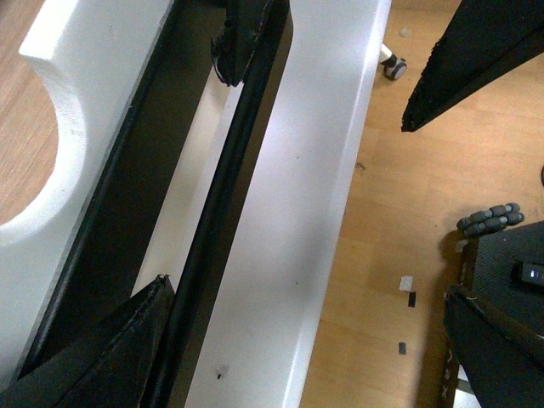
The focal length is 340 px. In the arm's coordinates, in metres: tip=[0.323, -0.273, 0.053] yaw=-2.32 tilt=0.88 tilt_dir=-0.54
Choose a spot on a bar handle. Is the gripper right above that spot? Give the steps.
Bar handle: at (222, 213)
Going straight down, the gripper lands at: (348, 321)
Error right in the image ≈ -0.021 m
Error up in the image ≈ 0.018 m
Image right, in the arm's axes = (cos(yaw), sin(yaw)) = (cos(-2.32), sin(-2.32)) = (-0.681, -0.732)
Image up, in the arm's axes = (-sin(yaw), cos(yaw)) = (0.732, -0.681)
Move = error right * image right + error up * image up = -0.021 * (-0.681, -0.732) + 0.018 * (0.732, -0.681) = (0.027, 0.003) m
New position = tip + move = (0.323, -0.273) + (0.027, 0.003) = (0.350, -0.270) m
Length of the move = sqrt(0.027^2 + 0.003^2) = 0.027 m
Lined up (within 0.02 m)? 0.027 >= 0.02, so no
